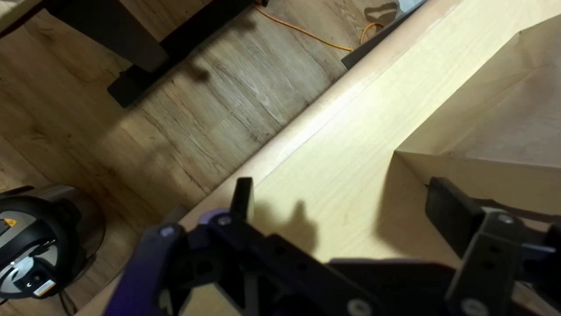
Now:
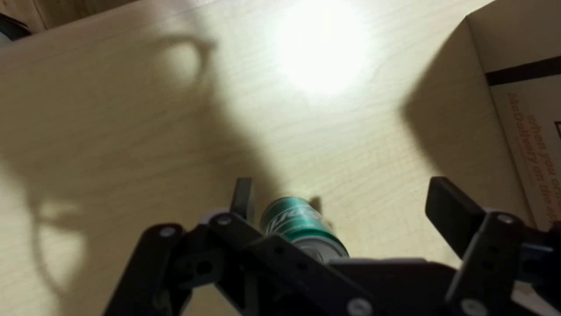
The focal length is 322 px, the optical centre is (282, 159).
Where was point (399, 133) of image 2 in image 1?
[378, 251]
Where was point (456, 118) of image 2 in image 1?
[415, 222]
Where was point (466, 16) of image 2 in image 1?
[394, 151]
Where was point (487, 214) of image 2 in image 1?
on the gripper
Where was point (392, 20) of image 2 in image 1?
[342, 178]
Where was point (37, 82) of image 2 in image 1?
out of view
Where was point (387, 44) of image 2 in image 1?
[345, 196]
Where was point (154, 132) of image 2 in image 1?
out of view
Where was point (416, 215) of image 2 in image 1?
hidden
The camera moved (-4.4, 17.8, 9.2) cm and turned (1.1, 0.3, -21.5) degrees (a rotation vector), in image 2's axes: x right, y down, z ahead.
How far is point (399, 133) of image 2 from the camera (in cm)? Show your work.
In image 1: (378, 251)
Lens distortion: small
With the camera's turn undone = (378, 251) rotated by (-1.1, -0.3, 21.5) degrees = (335, 286)
Parallax in y = 286 - 133 = 153 px
Pixels from centre = 286 - 159 = 127 px
Depth = (focal length * move down - pixels from centre * move ahead) / parallax = (322 * 17.8 - 127 * 9.2) / 153 = (5731.6 - 1168.4) / 153 = 4563.2 / 153 = 29.8 cm
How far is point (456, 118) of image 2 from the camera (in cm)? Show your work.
In image 1: (415, 222)
Lens distortion: small
With the camera's turn undone = (415, 222) rotated by (-1.1, -0.3, 21.5) degrees = (380, 272)
Parallax in y = 272 - 118 = 154 px
Pixels from centre = 272 - 159 = 113 px
Depth = (focal length * move down - pixels from centre * move ahead) / parallax = (322 * 17.8 - 113 * 9.2) / 154 = (5731.6 - 1039.6) / 154 = 4692 / 154 = 30.5 cm
